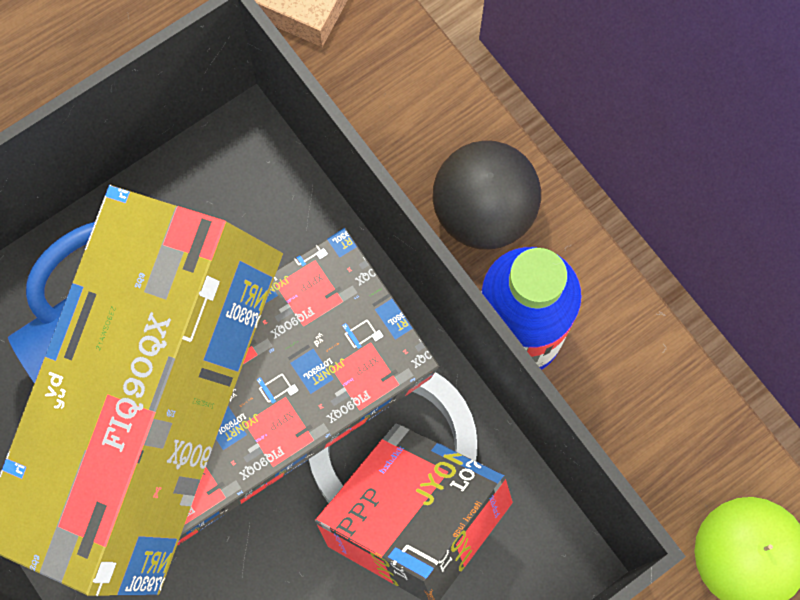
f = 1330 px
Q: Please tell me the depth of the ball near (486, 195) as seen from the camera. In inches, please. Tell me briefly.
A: Roughly 30.7 inches from the viewpoint.
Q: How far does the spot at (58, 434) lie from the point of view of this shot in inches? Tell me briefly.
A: About 25.2 inches.
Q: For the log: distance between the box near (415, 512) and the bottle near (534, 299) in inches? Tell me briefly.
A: The distance is about 5.2 inches.
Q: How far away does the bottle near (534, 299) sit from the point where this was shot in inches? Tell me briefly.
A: The camera is 27.7 inches from the bottle near (534, 299).
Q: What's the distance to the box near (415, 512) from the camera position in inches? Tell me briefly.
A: The camera is 28.4 inches from the box near (415, 512).
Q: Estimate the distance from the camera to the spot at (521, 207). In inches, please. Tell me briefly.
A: Looks like 31.0 inches.
